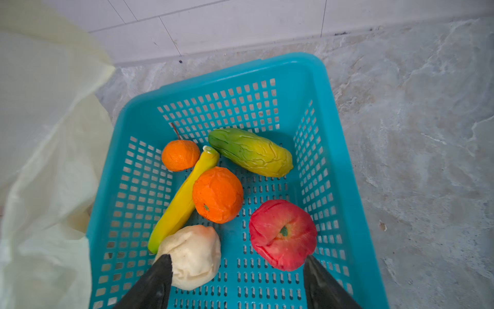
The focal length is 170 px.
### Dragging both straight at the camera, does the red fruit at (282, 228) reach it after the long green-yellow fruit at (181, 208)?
No

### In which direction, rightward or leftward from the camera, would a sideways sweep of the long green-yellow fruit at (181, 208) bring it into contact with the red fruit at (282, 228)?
Rightward

